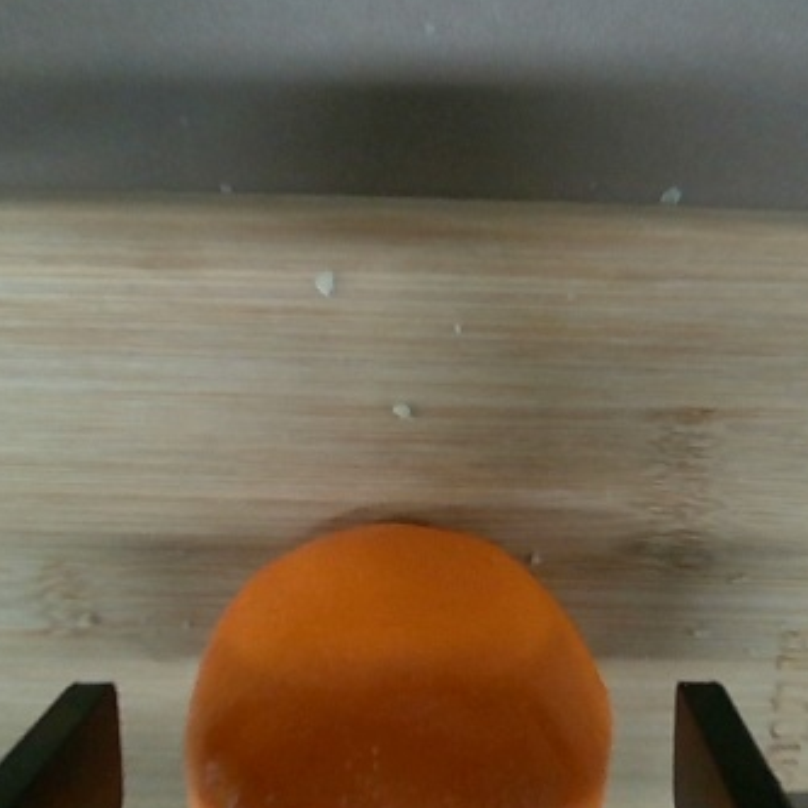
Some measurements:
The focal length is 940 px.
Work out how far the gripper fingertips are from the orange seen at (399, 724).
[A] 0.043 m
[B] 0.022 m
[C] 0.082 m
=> B
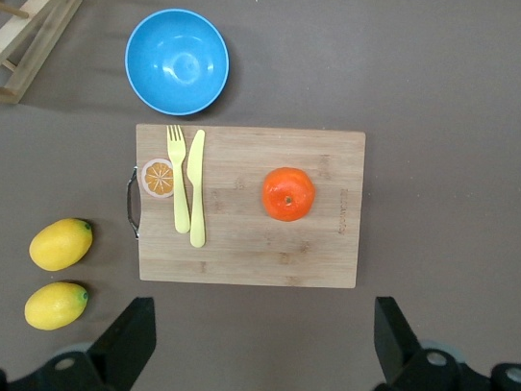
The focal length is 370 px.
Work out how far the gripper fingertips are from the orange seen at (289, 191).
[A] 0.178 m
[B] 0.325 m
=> B
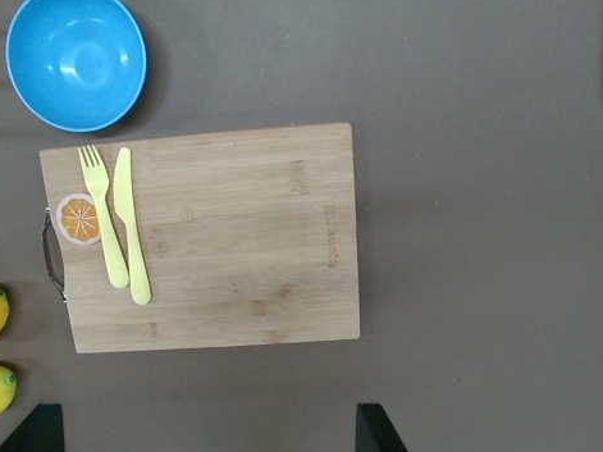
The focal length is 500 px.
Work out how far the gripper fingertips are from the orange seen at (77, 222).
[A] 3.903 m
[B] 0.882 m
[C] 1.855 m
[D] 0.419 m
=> D
